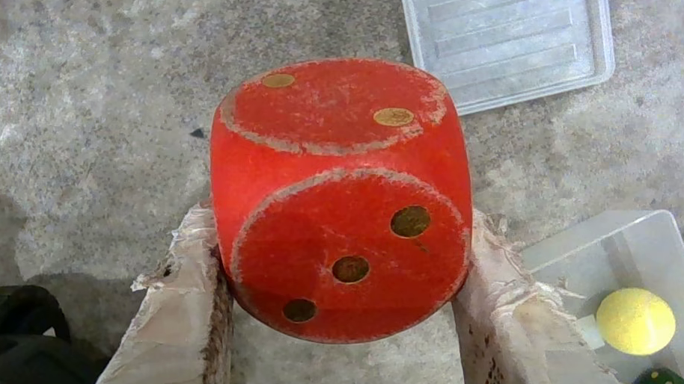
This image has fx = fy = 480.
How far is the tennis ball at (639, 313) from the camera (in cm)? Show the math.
Physical span ≈ 6.6 cm
Opposite edges: (619, 351), (651, 292)
Span in pixels = √((651 − 619)² + (351 − 292)²) = 67 px
Depth = focal length × physical span / span in pixels = 480 × 6.6 / 67 = 47.3 cm
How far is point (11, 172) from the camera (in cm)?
51.7
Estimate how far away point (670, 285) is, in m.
0.463
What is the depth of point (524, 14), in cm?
45.4
